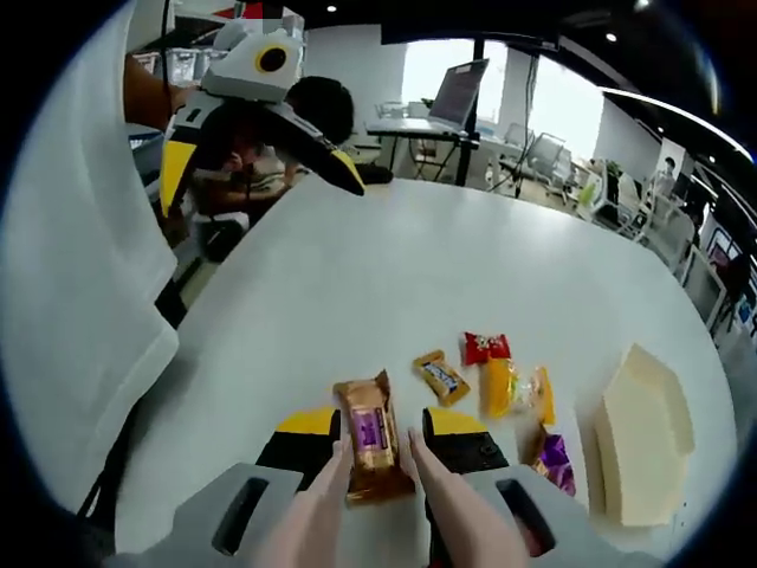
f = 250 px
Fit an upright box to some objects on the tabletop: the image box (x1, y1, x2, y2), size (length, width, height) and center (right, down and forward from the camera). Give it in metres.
yellow wrapped candy: [532, 367, 556, 426], [0.050, 0.023, 0.016], [0.131, 0.088, 0.153] m
yellow wrapped candy: [483, 359, 517, 418], [0.045, 0.020, 0.021], [0.089, 0.077, 0.158] m

